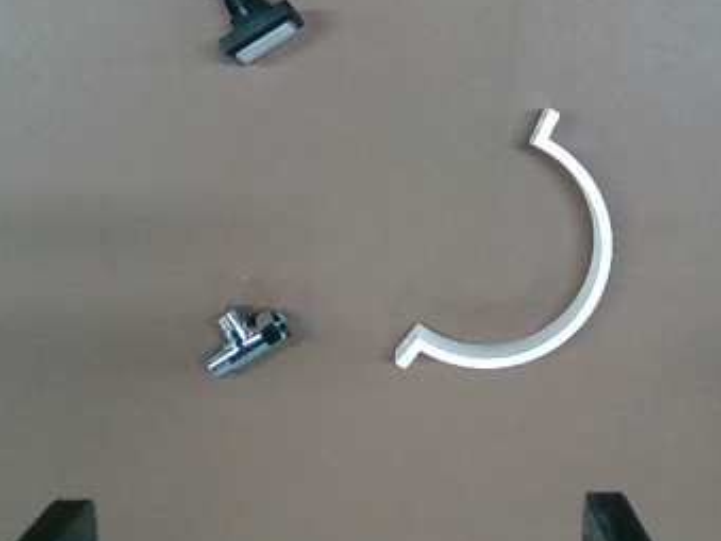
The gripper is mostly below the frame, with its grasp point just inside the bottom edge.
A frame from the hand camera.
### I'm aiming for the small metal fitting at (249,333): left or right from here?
left

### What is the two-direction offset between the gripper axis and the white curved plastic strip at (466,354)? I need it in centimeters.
5.7 centimeters right, then 7.2 centimeters down

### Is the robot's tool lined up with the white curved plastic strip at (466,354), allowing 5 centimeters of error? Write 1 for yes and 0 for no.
0

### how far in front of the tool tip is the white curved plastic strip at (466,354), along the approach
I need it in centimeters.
roughly 38.1 centimeters

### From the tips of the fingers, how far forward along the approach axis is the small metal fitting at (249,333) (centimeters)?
roughly 37.9 centimeters

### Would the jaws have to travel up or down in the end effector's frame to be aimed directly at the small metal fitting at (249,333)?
down

